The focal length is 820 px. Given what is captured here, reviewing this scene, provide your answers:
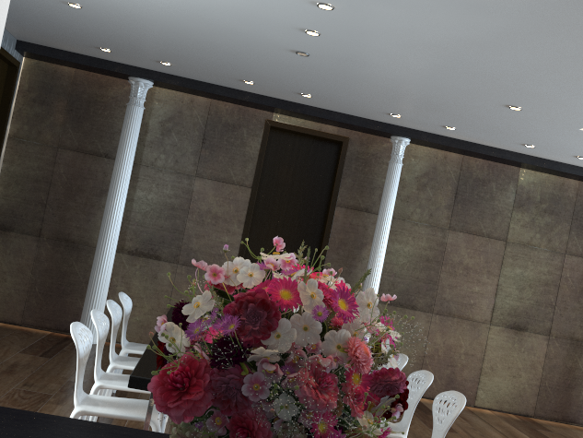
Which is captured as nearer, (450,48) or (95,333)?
(450,48)

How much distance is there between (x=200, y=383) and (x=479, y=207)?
27.6 ft

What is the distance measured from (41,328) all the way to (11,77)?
8.96 feet

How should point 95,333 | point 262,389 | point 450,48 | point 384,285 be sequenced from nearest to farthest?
point 262,389, point 450,48, point 95,333, point 384,285

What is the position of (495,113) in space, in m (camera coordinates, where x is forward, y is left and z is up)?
(7.37, -1.85, 0.96)

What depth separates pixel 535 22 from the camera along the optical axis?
4660 millimetres

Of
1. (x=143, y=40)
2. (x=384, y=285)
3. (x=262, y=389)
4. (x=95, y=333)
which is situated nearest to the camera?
(x=262, y=389)

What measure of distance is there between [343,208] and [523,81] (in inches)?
146

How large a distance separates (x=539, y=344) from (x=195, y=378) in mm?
8766

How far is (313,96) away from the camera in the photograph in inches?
330

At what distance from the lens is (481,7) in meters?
4.61

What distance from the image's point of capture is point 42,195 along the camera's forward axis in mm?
9136

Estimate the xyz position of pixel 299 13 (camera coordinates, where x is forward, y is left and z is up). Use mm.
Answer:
(5506, -58, 1377)

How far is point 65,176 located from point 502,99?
193 inches

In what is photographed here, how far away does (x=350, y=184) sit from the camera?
9444 millimetres

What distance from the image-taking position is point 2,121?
890 cm

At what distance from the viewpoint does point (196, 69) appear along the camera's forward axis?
827cm

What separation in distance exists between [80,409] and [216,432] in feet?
9.38

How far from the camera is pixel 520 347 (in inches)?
378

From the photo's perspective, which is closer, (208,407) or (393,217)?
(208,407)

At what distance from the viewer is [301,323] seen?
155 cm

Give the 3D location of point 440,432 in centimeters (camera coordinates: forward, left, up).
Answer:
(448, -83, -118)

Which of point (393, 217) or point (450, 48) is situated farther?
point (393, 217)
